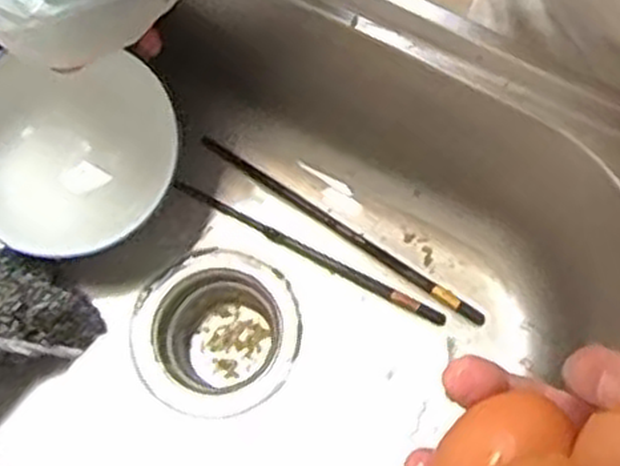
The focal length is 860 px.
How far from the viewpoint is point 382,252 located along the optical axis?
0.61m

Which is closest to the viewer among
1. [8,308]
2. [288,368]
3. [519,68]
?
[519,68]

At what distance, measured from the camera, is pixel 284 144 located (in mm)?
632

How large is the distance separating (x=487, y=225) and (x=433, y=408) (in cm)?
12.8

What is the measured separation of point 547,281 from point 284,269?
0.18m

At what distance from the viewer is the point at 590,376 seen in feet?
0.87

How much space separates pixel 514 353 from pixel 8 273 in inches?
13.04

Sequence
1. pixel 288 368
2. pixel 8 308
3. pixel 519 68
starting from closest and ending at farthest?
pixel 519 68 → pixel 8 308 → pixel 288 368

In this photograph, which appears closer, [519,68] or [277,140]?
[519,68]

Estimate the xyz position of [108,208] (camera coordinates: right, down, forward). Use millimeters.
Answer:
(-135, -18, 594)

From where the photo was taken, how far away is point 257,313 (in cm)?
65.4

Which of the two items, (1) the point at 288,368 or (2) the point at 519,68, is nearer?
(2) the point at 519,68

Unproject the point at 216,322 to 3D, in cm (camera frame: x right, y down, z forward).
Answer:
(-6.9, 6.6, 65.8)

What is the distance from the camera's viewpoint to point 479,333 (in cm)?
58.6

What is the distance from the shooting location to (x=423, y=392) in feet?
1.91

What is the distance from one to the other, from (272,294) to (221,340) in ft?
0.24

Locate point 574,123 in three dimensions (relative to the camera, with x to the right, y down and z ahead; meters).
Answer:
(0.143, -0.059, 0.451)

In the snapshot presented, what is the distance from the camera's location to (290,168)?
628mm

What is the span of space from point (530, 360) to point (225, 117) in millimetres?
276

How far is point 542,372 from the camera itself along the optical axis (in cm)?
56.3

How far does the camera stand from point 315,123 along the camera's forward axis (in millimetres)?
635

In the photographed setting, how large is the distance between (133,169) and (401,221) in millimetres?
187
